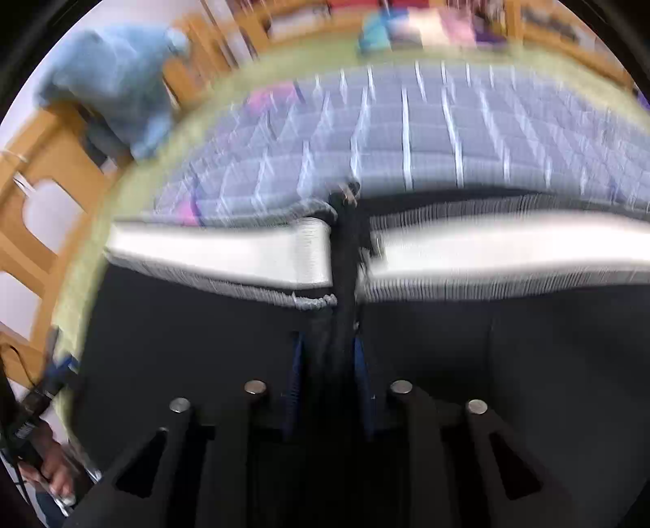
Checking: how far is the surface at (341, 150) from my camera right now?
(A) 10.8 centimetres (B) 19.9 centimetres
B
Depth comparison between the surface at (215, 322) and the surface at (314, 382): which is farther?
(A) the surface at (215, 322) (B) the surface at (314, 382)
A
Depth estimate for the surface at (261, 89), please.
(A) 45.3 centimetres (B) 72.5 centimetres
A
The surface at (411, 296) is further than the surface at (181, 416) by how much?
(A) 27.3 centimetres (B) 58.4 centimetres (C) 12.8 centimetres (D) 6.0 centimetres
D
Can you tell how far the surface at (248, 171) is from the camera?
(A) 5.2 centimetres (B) 11.0 centimetres (C) 23.4 centimetres
C
Report the point-to-point distance between the surface at (411, 296) and the surface at (248, 171).
(A) 20.5 centimetres (B) 5.6 centimetres (C) 10.8 centimetres (D) 2.9 centimetres
A
